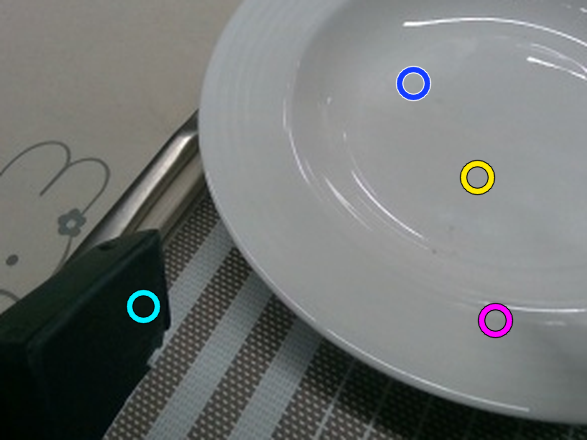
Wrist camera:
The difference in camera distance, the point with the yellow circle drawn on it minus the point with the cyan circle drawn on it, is 0.069m.
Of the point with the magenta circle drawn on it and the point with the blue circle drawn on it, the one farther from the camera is the point with the blue circle drawn on it.
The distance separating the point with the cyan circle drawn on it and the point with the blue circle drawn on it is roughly 0.138m.
